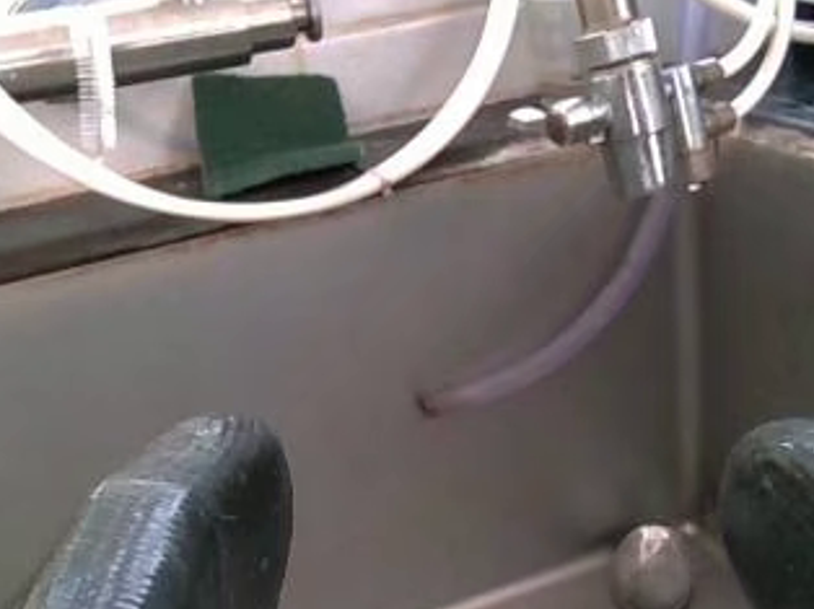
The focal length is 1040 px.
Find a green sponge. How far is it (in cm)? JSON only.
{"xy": [270, 130], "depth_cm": 43.0}
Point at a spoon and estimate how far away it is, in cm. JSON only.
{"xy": [651, 561], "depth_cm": 49.3}
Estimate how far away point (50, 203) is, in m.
0.424
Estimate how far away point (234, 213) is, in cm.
38.1
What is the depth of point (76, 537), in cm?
7.0
